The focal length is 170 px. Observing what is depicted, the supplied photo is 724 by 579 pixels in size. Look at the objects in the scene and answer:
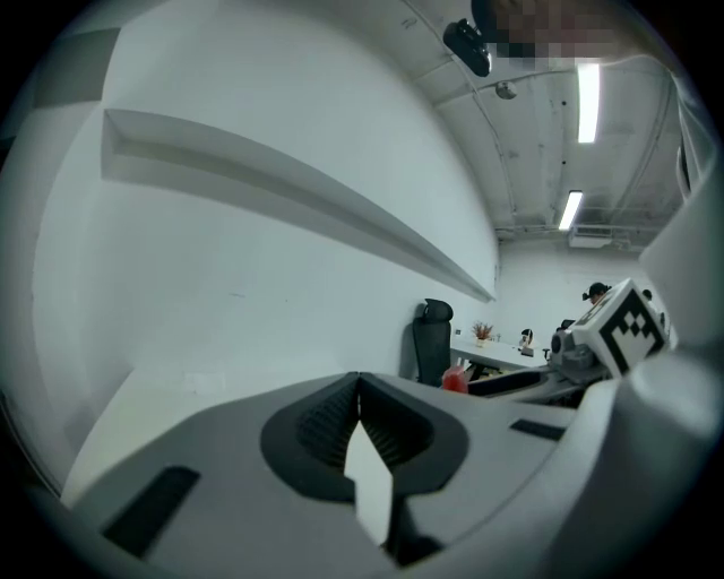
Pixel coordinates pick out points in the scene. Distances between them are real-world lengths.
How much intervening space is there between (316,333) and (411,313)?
0.709 metres

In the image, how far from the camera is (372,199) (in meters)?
0.647

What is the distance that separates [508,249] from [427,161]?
13.222ft

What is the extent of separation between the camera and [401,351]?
1.092m

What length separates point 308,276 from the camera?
25.70 inches

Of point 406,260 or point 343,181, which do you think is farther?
point 406,260

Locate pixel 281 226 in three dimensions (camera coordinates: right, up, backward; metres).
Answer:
(-0.296, 0.229, -0.570)

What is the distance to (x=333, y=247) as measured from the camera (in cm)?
72.3

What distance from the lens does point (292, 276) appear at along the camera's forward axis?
610 millimetres

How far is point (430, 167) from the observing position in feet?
3.300

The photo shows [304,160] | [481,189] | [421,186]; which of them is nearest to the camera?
[304,160]

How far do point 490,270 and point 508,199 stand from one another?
4.342 feet

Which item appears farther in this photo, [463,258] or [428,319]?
[463,258]

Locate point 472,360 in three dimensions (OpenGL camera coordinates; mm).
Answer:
(873, -563, -1156)

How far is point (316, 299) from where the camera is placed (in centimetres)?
67.8

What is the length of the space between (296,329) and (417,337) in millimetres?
754

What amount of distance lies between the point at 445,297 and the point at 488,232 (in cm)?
195.7

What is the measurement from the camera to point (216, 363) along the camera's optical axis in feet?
1.411

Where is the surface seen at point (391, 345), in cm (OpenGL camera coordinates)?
(18.6, -35.0, -101.9)

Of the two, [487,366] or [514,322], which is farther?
[514,322]

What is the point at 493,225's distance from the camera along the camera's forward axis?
3.079m

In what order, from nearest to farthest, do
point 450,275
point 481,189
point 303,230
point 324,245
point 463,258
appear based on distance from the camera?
1. point 303,230
2. point 324,245
3. point 463,258
4. point 450,275
5. point 481,189

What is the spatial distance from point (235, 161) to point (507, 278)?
16.206 feet
